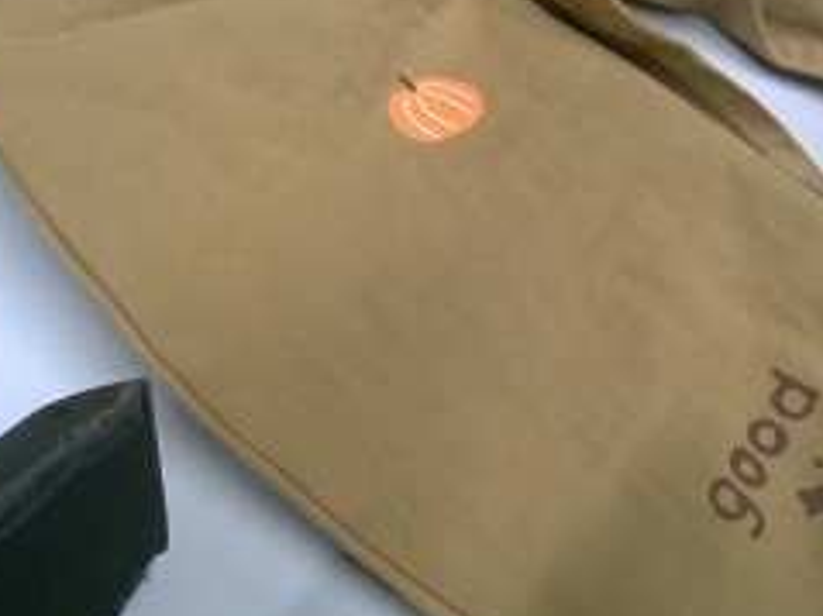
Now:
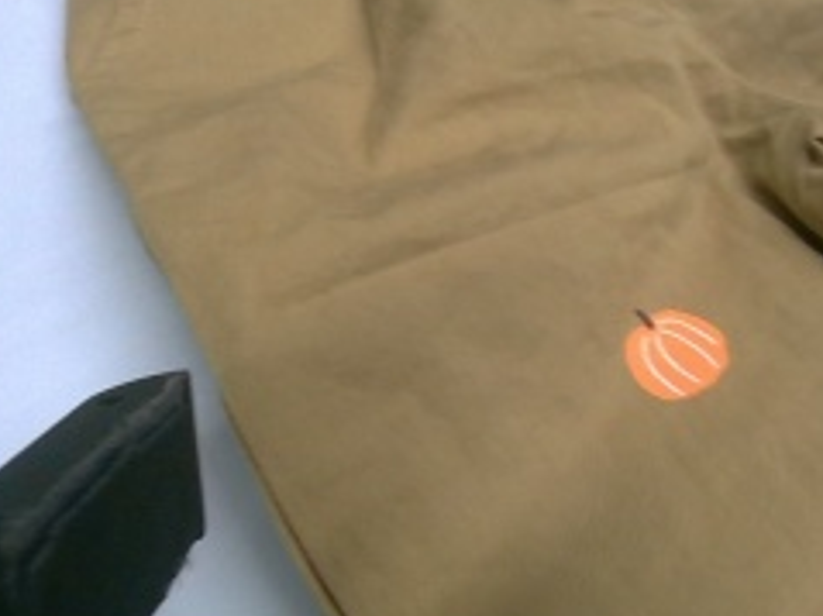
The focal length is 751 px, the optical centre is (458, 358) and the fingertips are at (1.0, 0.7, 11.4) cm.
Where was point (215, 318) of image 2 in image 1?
out of view
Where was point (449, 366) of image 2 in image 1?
[202, 97]
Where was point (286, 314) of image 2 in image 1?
[32, 44]
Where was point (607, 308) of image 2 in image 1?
[363, 65]
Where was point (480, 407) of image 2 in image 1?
[235, 133]
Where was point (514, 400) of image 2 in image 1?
[271, 132]
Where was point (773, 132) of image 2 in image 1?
out of view
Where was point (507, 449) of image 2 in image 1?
[265, 168]
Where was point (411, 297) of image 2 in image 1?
[161, 38]
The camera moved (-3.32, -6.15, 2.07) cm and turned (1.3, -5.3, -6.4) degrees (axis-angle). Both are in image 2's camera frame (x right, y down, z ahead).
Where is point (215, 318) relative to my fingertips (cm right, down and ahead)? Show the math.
Match in image 1: out of view, so can't triangulate
Depth by eye ~ 14.2 cm
Right of the camera = (x - centre x) * depth / focal length = (215 - 458) * 14.2 / 751 = -4.6 cm
Down from the camera = (y - centre y) * depth / focal length = (318 - 358) * 14.2 / 751 = -0.8 cm
Offset = (right, down, depth) - fingertips = (-4.6, -0.8, 14.2) - (1.0, 0.7, 11.4) = (-5.6, -1.5, 2.8) cm
If I closed now, would that point be between the fingertips? no
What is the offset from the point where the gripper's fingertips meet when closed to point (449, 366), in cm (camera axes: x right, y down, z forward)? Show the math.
Match in image 1: (202, 97)
Lens distortion: small
With the camera's turn undone = (202, 97) rotated by (-1.3, 5.3, 6.4) degrees = (307, 100)
Parallax in y = 100 - 366 = -266 px
Pixels from centre = 100 - 358 = -258 px
Depth = (focal length * move down - pixels from centre * move ahead) / parallax = (751 * (-6.15) - (-258) * 2.07) / (-266) = (-4618.65 - (-534.06)) / (-266) = -4084.59 / (-266) = 15.4 cm
Right of the camera = (x - centre x) * depth / focal length = (449 - 458) * 15.4 / 751 = -0.2 cm
Down from the camera = (y - centre y) * depth / focal length = (366 - 358) * 15.4 / 751 = 0.2 cm
Offset = (right, down, depth) - fingertips = (-0.2, 0.2, 15.4) - (1.0, 0.7, 11.4) = (-1.2, -0.5, 4.0) cm
If I closed now, would that point be between the fingertips? no
